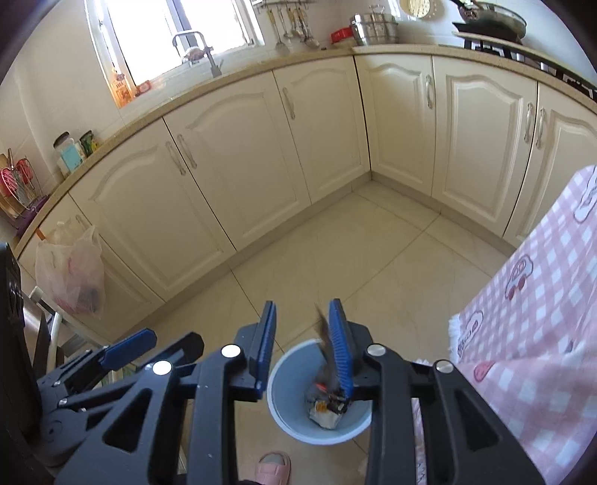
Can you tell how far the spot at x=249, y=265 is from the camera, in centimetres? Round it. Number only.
105
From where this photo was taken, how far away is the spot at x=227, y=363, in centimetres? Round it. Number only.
7
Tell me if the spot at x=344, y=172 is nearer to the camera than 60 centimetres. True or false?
false
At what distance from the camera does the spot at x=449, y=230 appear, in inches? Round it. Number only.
35
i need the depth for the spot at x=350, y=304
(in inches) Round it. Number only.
31
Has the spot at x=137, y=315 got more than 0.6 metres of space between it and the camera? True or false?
true
